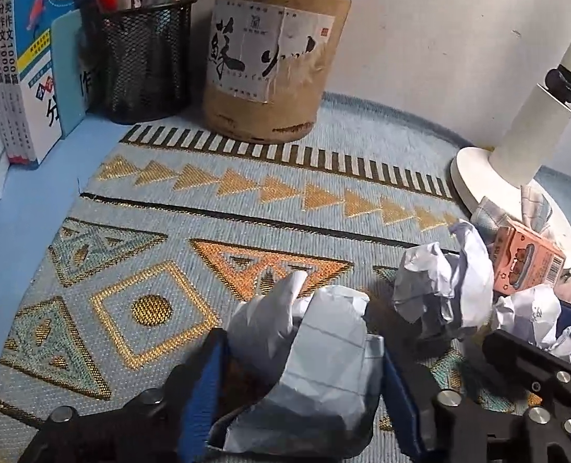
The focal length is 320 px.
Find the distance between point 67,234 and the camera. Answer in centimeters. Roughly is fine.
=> 15cm.
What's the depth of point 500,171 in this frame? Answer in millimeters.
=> 258mm.
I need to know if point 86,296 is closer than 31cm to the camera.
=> Yes.
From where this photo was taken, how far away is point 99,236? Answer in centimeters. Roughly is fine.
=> 15cm.
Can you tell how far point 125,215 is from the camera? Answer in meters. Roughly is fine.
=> 0.17m.
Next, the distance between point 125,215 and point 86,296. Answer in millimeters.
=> 55mm.
